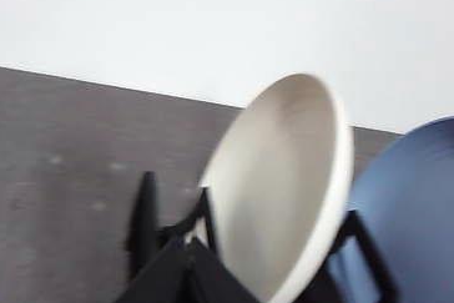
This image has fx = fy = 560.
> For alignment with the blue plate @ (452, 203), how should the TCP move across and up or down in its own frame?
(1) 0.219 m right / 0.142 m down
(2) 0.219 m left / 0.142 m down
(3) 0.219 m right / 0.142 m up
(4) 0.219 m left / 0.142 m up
1
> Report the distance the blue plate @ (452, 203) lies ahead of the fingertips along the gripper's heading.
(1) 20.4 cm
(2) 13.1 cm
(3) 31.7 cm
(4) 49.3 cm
3
